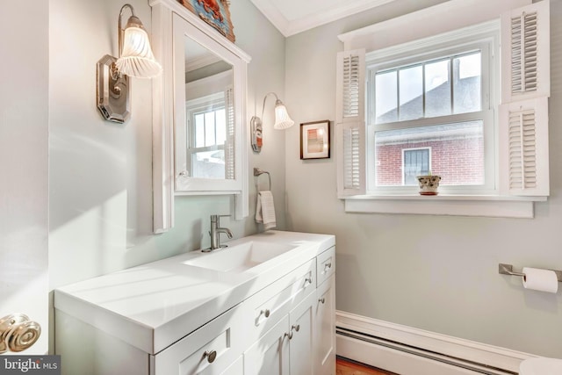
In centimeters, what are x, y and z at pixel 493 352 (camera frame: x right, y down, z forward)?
(121, 94, 151)

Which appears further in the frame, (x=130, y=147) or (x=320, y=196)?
(x=320, y=196)

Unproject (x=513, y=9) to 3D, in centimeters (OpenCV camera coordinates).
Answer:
(125, -96, 143)

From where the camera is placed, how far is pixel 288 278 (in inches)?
46.1

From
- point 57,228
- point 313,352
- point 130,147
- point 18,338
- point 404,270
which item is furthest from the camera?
point 404,270

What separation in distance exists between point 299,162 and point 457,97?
1.13 metres

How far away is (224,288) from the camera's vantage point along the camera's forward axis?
0.84 meters

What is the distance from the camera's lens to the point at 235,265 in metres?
1.43

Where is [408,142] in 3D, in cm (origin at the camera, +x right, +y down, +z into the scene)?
(88, -31, 182)

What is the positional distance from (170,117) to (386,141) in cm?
144

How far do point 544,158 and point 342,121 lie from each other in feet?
3.54

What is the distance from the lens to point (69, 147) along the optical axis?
880 mm

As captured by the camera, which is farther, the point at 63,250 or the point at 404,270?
the point at 404,270

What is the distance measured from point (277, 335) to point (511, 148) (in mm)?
1515

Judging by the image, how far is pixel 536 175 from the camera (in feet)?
4.39

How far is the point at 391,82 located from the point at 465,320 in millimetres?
1610

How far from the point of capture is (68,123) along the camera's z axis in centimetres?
88

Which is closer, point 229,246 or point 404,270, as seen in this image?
point 229,246

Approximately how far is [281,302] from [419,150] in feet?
4.48

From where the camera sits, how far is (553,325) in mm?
1382

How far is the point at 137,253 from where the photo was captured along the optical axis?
1.08 metres

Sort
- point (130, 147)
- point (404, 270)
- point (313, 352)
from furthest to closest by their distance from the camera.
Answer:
point (404, 270) → point (313, 352) → point (130, 147)

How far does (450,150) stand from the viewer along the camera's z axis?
5.58 ft
